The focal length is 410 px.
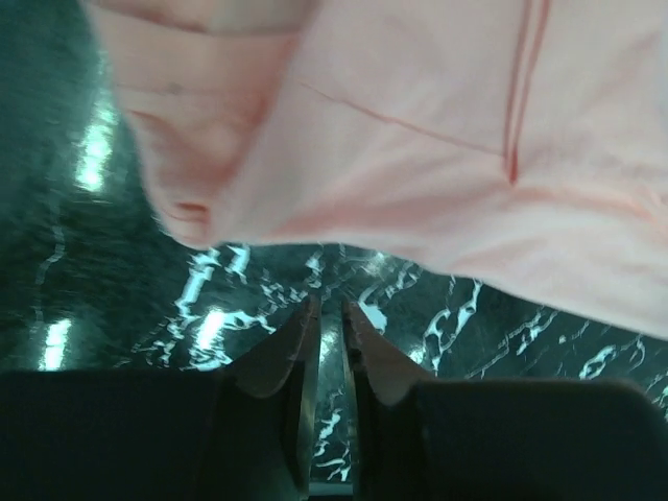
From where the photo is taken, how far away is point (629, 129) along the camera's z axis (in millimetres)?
191

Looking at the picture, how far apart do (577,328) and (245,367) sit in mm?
287

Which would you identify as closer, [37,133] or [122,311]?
[37,133]

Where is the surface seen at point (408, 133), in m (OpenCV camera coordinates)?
(0.031, -0.051, 0.171)

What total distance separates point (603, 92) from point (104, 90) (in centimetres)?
20.3

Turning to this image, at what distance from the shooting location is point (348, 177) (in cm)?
17.2

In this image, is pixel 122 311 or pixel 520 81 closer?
pixel 520 81

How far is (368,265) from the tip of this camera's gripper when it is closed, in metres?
0.071

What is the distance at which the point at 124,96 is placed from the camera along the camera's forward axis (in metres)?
0.135

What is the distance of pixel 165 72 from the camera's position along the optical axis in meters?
0.133

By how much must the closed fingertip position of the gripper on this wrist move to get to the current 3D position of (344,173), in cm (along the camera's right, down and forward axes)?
(0.6, -5.3, 2.1)

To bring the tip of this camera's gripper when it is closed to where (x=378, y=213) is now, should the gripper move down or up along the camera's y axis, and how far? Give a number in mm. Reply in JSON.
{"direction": "up", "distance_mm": 38}

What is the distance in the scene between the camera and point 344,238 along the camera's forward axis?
0.592 feet

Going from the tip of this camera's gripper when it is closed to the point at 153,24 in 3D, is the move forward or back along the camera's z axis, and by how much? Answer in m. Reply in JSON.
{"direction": "back", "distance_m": 0.023}

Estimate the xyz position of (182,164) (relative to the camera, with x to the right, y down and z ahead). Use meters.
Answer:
(-0.057, -0.034, 0.151)

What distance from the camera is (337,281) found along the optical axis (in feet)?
0.713

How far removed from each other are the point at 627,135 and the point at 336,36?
0.149 metres

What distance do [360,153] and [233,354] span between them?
0.442ft

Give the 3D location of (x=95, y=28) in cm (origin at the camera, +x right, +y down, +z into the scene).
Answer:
(-7.8, -7.4, 13.1)

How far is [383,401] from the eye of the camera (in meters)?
0.061

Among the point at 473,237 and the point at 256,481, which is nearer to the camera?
the point at 256,481

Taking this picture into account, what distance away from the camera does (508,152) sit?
18.3 centimetres

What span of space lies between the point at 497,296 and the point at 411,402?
23.2cm

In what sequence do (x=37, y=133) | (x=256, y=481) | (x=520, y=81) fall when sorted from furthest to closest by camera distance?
(x=520, y=81), (x=37, y=133), (x=256, y=481)

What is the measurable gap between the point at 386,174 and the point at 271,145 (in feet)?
0.173

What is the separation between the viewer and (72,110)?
0.144 metres

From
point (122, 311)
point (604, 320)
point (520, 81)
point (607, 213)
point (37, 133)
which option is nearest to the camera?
point (37, 133)
